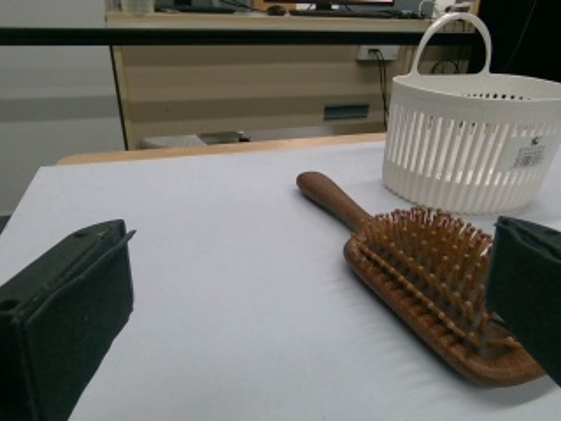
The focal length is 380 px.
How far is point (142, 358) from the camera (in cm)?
18.9
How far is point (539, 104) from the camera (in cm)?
28.1
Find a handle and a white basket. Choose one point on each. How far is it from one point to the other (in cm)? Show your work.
Handle: at (321, 190), depth ≈ 32.8 cm
White basket: at (477, 125), depth ≈ 28.9 cm
Gap across the image ≈ 12.4 cm
Depth gap = 32.8 - 28.9 = 3.9 cm
Straight-line distance = sqrt(gap across the image^2 + depth gap^2) = sqrt(12.4^2 + 3.9^2) = 13.0 cm
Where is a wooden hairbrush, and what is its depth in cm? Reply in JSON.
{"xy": [416, 253], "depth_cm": 22.2}
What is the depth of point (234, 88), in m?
1.43
